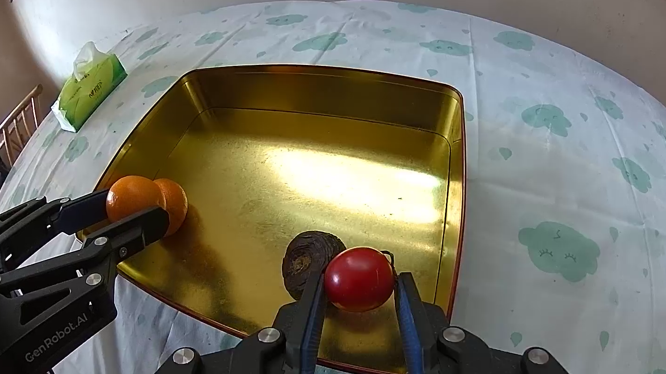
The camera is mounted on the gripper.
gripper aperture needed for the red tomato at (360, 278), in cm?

2.7 cm

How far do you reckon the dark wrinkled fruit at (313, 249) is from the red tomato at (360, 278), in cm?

4.4 cm

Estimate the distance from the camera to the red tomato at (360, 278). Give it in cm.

10.4 cm

